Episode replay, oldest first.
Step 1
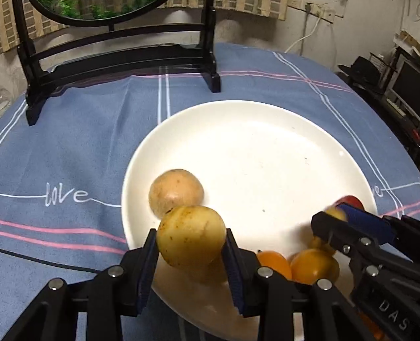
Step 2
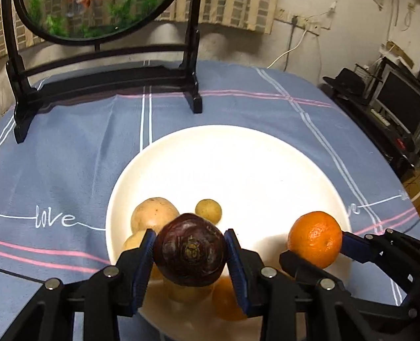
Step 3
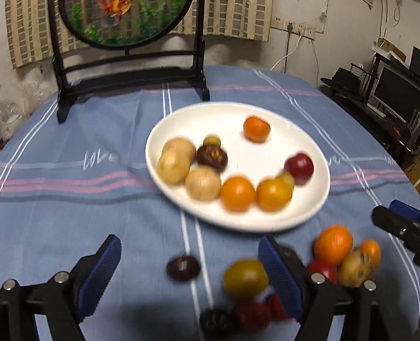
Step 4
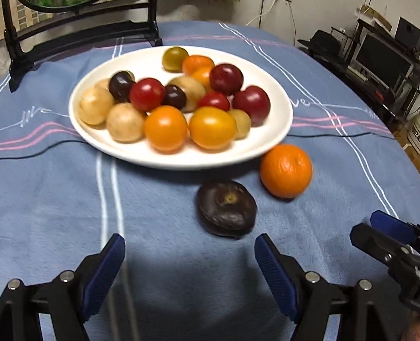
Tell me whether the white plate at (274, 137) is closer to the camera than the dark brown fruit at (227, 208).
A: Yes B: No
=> B
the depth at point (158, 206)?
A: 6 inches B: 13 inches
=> A
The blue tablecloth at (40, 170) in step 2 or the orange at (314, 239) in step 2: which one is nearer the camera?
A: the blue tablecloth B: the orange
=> B
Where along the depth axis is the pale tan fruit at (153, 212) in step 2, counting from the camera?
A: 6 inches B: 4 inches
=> A
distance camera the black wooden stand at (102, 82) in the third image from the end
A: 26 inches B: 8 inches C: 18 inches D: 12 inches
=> D
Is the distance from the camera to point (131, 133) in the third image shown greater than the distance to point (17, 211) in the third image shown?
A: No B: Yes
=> B
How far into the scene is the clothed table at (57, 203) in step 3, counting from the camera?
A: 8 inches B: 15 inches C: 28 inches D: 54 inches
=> A
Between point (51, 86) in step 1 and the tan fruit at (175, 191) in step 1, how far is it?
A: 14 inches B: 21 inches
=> A
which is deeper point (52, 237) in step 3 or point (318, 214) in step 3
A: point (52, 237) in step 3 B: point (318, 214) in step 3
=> B
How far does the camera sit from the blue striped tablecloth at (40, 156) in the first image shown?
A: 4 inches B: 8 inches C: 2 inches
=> B
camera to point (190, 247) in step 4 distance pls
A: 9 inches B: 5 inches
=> B
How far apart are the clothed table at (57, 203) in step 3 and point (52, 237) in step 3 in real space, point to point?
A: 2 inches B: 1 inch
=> A
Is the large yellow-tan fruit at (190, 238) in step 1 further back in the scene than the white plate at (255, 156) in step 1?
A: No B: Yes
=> A
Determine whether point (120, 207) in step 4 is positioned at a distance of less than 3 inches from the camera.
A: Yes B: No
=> B
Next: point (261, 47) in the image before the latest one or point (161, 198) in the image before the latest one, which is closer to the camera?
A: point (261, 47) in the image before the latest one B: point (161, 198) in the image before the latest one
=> B
